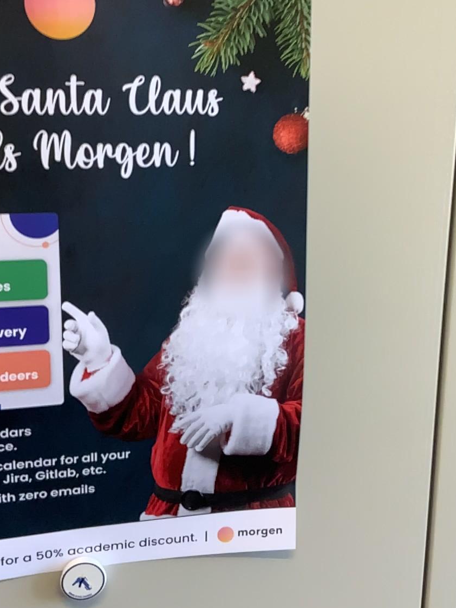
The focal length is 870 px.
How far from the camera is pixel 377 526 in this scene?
2.12 feet

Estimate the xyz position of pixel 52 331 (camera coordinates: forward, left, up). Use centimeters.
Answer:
(53, 10, -2)

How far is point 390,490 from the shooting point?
0.64 meters

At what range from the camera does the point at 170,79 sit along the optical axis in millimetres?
503

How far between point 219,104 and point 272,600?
357 mm

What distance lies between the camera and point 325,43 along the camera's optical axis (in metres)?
0.52

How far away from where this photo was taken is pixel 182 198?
1.73ft

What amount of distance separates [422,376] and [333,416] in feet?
0.23

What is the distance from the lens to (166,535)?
0.61 m

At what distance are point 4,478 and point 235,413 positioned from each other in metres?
0.15

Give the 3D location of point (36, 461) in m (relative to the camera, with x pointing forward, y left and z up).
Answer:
(0.56, 0.12, -0.10)

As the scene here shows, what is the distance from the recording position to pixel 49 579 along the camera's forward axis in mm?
600

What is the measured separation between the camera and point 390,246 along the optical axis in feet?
1.88

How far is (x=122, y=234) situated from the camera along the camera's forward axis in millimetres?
520

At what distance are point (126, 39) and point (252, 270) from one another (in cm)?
16

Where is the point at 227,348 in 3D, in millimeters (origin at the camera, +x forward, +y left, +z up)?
(560, 0, -28)
